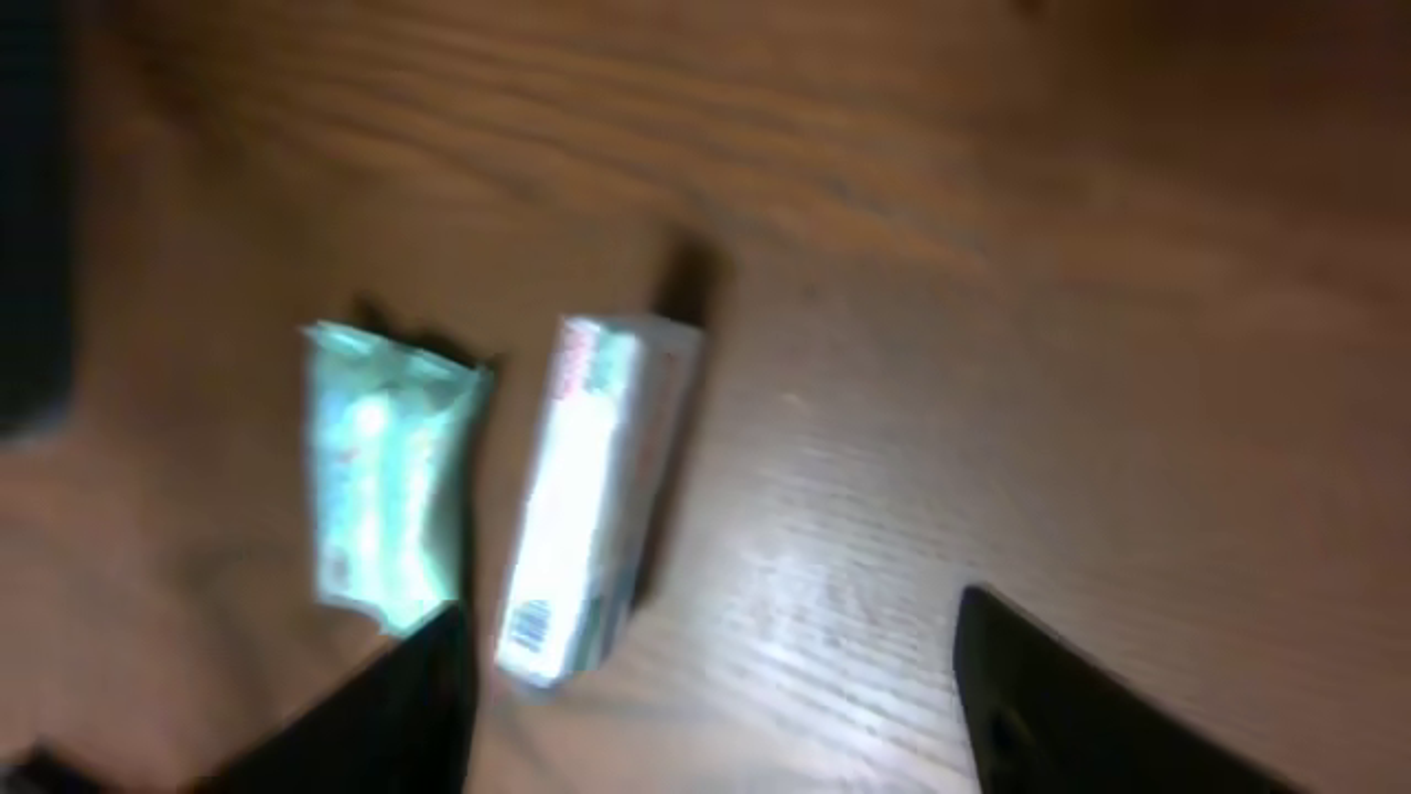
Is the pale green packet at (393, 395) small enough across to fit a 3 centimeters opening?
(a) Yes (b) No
(b) No
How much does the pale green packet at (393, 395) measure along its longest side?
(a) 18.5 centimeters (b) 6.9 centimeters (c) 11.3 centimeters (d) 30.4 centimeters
(c) 11.3 centimeters
